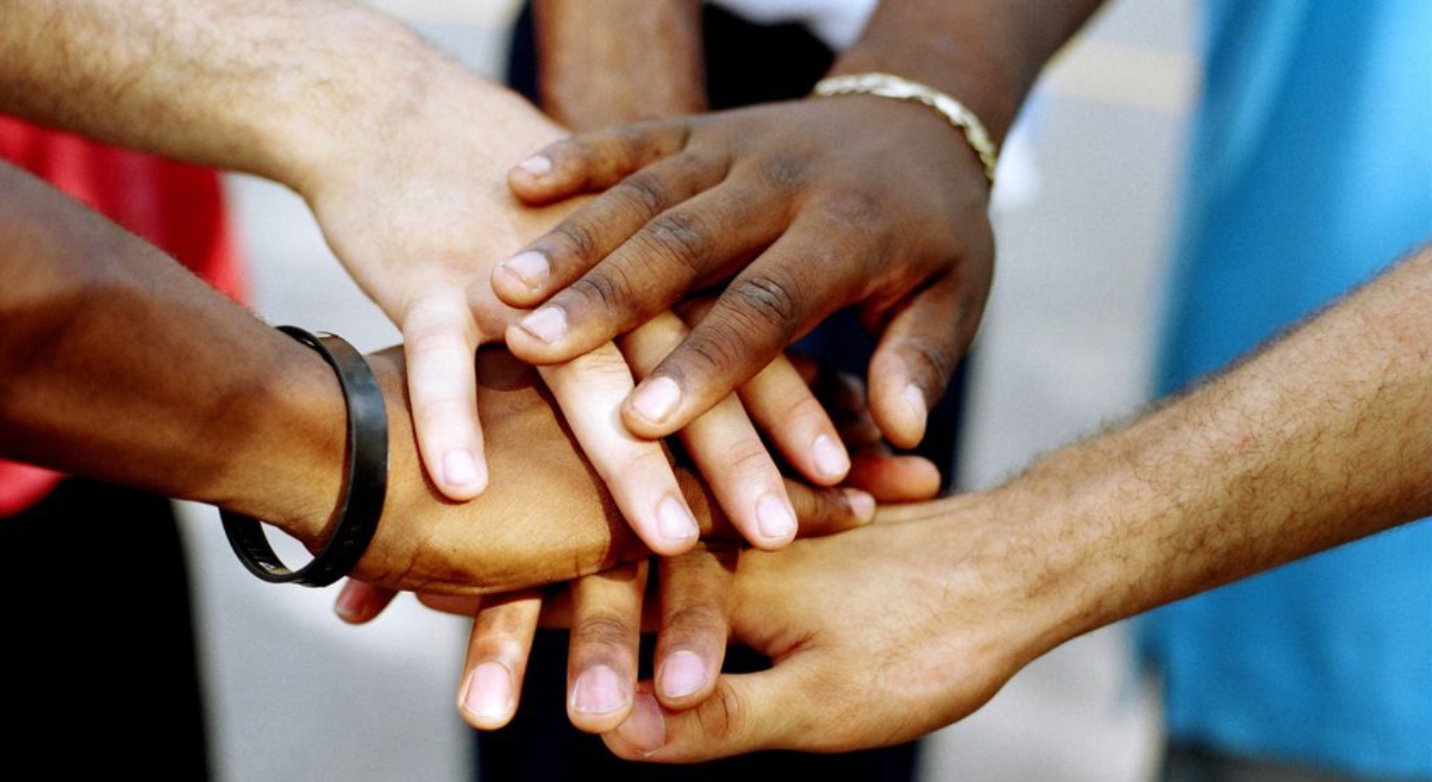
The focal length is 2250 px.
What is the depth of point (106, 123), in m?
0.767
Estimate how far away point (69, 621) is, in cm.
88.3
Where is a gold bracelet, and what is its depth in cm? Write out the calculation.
Location: (918, 97)
Edges: (821, 79), (999, 153)
Size in the image = √((999 − 821)² + (153 − 79)²) = 193 px
Actual size ≈ 6.8 cm
Depth = focal length × actual size / size in the image = 2250 × 6.8 / 193 = 79.3 cm
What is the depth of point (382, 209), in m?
0.756
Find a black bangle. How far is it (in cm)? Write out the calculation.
Location: (354, 479)
Edges: (299, 582), (365, 361)
Size in the image = √((365 − 299)² + (582 − 361)²) = 231 px
Actual size ≈ 6.5 cm
Depth = focal length × actual size / size in the image = 2250 × 6.5 / 231 = 63.3 cm
